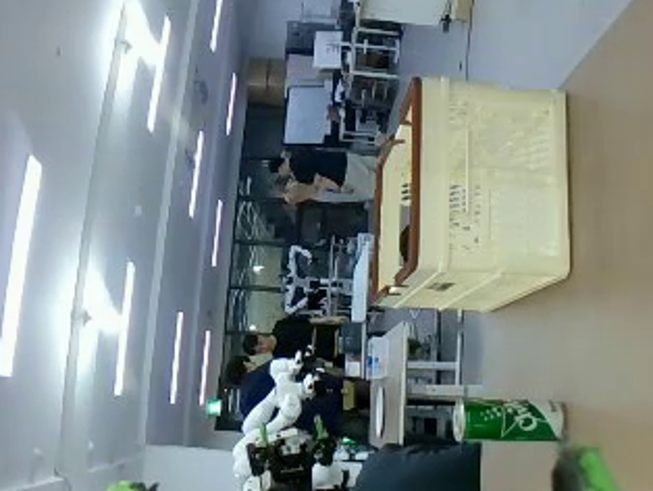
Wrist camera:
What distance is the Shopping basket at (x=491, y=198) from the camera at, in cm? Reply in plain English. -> The distance between the camera and the Shopping basket at (x=491, y=198) comes out to 91 cm.
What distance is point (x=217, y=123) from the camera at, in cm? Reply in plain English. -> The distance between the camera and point (x=217, y=123) comes out to 517 cm.
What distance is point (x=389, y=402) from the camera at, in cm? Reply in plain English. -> The distance between the camera and point (x=389, y=402) comes out to 286 cm.
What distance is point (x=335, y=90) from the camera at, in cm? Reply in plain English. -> The distance between the camera and point (x=335, y=90) comes out to 514 cm.
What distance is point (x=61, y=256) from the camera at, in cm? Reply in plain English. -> The distance between the camera and point (x=61, y=256) comes out to 367 cm.
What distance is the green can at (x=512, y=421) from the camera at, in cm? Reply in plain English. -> The distance between the camera and the green can at (x=512, y=421) comes out to 92 cm.
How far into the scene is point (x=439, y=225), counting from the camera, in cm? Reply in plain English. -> From where the picture was taken, point (x=439, y=225) is about 90 cm away.
